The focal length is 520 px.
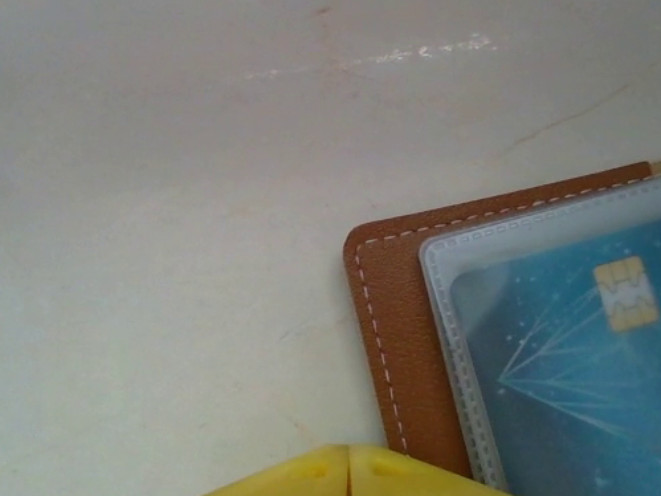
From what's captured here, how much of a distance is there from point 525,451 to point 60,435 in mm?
81

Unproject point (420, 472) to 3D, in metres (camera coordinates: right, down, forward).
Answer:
(0.013, 0.033, 0.074)

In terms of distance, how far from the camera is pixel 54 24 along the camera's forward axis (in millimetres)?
104

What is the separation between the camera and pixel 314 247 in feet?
0.32

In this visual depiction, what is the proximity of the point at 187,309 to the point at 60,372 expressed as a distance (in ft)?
0.09

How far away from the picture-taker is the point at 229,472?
9.2 cm

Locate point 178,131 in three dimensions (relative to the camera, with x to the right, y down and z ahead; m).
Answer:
(-0.029, -0.022, 0.100)

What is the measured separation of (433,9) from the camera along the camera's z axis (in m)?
0.10

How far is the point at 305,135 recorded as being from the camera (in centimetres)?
9.9

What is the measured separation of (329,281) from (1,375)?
63mm

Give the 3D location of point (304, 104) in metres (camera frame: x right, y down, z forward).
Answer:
(-0.005, -0.027, 0.100)

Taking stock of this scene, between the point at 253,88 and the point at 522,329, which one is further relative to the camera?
the point at 253,88

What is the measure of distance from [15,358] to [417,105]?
0.09 m

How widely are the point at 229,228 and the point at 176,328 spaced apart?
0.81 inches

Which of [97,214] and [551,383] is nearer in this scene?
[551,383]

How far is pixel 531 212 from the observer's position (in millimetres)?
86

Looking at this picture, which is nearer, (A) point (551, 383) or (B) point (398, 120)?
(A) point (551, 383)

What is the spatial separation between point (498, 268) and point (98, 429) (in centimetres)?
7.6

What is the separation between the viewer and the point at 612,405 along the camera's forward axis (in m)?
0.08

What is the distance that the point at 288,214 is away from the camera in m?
0.10

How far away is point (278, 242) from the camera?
9.7cm
